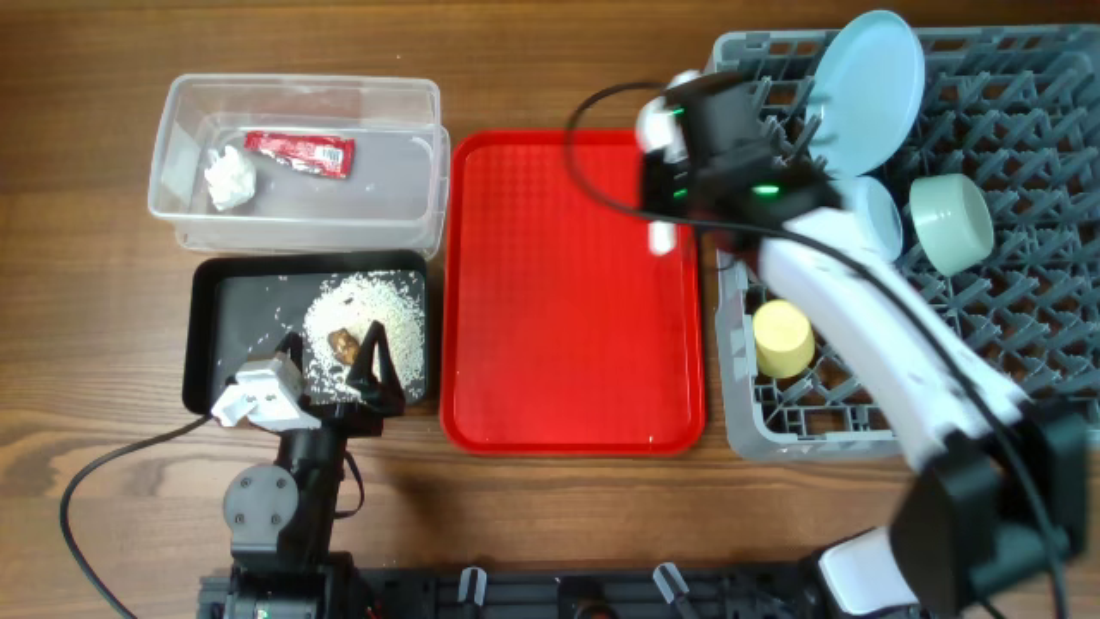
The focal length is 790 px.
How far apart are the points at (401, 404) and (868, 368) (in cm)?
40.8
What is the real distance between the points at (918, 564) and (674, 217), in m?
0.372
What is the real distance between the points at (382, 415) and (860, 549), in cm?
42.1
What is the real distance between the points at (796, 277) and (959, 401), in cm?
13.4
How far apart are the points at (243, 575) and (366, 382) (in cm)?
18.4
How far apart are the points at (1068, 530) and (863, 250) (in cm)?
20.1
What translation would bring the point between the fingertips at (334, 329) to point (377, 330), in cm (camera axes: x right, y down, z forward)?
4.7, 0.1, -2.6
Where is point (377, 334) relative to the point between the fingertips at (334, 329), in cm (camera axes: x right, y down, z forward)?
4.7, 0.4, -2.8
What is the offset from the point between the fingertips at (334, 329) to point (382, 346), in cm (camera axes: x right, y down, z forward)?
5.1, 1.5, -2.3
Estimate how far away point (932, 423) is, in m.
0.435
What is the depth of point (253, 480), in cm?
59.3
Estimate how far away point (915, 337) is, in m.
0.469
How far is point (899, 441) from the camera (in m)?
0.473
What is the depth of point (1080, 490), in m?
0.438
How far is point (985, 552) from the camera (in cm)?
43.8
